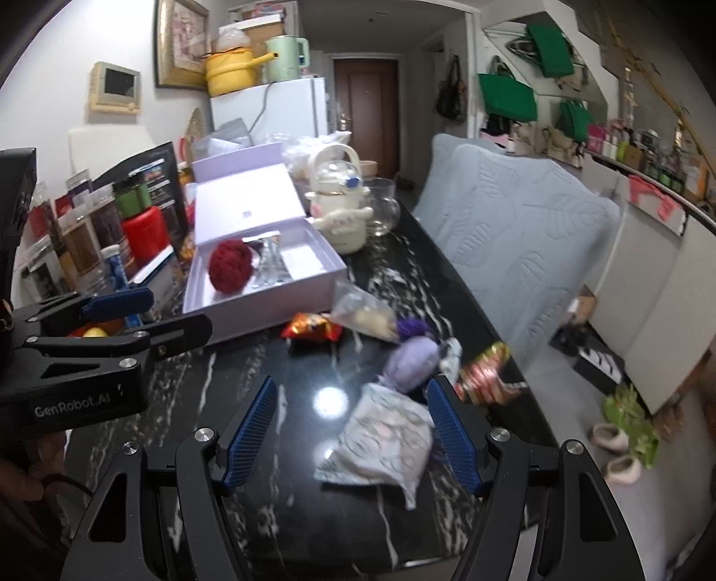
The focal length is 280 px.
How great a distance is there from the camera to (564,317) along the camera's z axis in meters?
0.350

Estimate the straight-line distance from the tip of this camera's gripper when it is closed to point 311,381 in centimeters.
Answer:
17.0

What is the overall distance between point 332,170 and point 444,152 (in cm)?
73.7

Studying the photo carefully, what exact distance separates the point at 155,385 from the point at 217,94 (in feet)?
3.953

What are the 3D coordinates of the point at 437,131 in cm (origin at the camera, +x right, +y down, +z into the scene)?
(91.2, -186.6, 242.8)

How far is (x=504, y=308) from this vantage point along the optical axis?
44.8 centimetres

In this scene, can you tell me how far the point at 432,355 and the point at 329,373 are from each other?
0.116 metres

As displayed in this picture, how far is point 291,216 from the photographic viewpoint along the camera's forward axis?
511 mm

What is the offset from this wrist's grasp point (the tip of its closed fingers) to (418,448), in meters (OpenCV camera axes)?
(0.050, 0.074, 0.059)

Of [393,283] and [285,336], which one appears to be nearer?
[285,336]

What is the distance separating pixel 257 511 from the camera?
0.571 ft

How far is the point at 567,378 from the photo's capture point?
103.2cm

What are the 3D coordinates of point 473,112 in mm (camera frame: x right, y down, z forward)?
(868, -1377, 1477)

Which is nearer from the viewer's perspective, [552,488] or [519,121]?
[552,488]

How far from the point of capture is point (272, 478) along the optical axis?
0.658 feet

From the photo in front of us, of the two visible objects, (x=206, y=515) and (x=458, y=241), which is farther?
(x=458, y=241)

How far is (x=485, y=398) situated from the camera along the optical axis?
0.690 feet

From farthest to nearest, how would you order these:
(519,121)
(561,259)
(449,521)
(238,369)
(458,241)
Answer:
1. (519,121)
2. (458,241)
3. (561,259)
4. (238,369)
5. (449,521)

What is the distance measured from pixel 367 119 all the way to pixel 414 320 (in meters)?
3.969

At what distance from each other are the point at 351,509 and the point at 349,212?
402mm

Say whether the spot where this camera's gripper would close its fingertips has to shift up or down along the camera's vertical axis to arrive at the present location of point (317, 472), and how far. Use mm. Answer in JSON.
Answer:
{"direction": "down", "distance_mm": 98}

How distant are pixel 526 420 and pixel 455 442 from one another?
216 mm

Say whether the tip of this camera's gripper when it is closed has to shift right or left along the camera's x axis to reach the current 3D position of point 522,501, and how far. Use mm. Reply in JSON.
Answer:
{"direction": "right", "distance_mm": 42}

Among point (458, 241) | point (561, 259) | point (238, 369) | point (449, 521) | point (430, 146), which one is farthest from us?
point (430, 146)

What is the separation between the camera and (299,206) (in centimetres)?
52.7

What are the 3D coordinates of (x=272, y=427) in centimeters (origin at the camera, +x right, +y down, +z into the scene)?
(-7.8, 12.0, 24.2)

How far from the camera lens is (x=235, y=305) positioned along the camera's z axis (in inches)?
12.54
